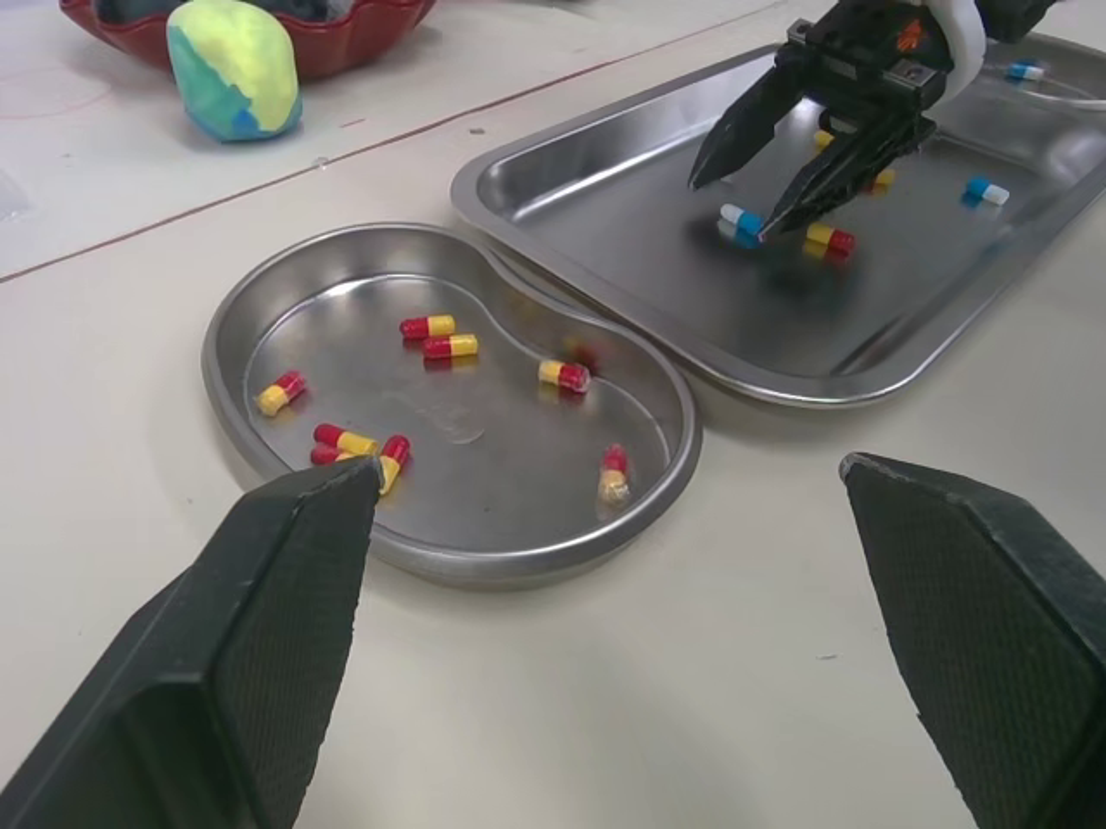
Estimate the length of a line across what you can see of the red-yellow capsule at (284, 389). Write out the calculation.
Real size ≈ 1.8 cm
Edge pixels: (259, 410), (301, 376)
Size in the image = √((301 − 259)² + (410 − 376)²) = 54 px
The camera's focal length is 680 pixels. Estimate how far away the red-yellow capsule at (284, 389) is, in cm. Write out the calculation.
Distance = focal length × real size ÷ size in the image = 680 × 1.8 ÷ 54 = 22.7 cm
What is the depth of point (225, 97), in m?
0.343
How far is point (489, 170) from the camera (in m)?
0.309
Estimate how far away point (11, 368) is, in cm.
24.1
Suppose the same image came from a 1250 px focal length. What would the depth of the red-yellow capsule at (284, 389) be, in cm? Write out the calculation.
Distance = focal length × real size ÷ size in the image = 1250 × 1.8 ÷ 54 = 41.7 cm
